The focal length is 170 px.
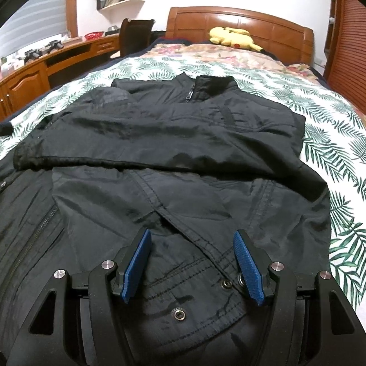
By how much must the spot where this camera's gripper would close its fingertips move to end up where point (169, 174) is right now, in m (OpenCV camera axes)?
(-0.021, -0.048, 0.050)

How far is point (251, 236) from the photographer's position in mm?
132

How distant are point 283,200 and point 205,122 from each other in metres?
0.17

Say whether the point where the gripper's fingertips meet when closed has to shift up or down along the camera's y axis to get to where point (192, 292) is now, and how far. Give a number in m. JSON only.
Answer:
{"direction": "down", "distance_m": 0.031}

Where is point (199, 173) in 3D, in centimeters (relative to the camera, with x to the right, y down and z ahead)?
(1.7, -1.0, 18.1)

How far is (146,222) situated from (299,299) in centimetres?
12.1

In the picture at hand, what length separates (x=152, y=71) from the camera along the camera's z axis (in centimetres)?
54.5

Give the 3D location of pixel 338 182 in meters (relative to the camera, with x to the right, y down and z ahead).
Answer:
(0.247, -0.002, 0.193)

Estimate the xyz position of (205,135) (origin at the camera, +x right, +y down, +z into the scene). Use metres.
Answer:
(0.025, -0.054, 0.188)

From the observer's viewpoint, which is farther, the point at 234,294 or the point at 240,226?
the point at 240,226

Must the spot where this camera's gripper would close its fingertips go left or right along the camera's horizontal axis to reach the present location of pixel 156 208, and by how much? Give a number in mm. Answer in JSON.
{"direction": "left", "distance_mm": 30}

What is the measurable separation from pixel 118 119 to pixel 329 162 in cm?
35.3

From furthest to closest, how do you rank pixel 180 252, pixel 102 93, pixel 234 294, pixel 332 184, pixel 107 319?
pixel 102 93, pixel 332 184, pixel 180 252, pixel 234 294, pixel 107 319

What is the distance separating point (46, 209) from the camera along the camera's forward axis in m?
0.14

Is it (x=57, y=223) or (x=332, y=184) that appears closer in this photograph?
(x=57, y=223)

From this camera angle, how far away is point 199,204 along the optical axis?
0.493 ft

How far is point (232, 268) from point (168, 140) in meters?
0.15

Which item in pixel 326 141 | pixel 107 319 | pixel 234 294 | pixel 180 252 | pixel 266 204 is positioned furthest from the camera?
pixel 326 141

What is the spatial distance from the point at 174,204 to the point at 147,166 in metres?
0.06

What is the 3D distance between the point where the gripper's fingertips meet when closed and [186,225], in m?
0.008

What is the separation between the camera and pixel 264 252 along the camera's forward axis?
0.272ft

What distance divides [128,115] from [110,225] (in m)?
0.20

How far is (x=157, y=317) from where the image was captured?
0.267ft

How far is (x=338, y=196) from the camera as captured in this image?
177 millimetres

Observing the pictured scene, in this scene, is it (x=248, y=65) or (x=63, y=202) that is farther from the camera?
(x=248, y=65)

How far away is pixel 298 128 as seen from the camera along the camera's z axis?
8.92 inches

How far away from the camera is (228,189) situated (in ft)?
0.55
